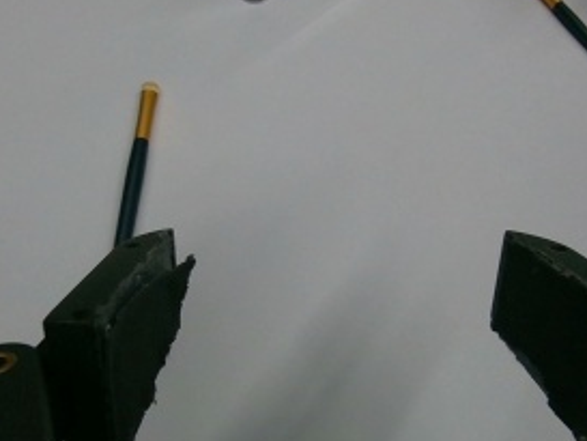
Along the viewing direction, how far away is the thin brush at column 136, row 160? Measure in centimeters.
Approximately 21.6 cm.
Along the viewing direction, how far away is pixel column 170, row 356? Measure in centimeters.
Approximately 17.1 cm.
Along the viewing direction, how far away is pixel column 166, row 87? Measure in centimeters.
Approximately 25.5 cm.
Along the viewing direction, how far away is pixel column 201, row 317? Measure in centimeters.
Approximately 18.1 cm.
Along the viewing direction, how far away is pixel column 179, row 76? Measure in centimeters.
Approximately 26.1 cm.
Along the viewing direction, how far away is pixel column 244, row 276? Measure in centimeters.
Approximately 19.2 cm.
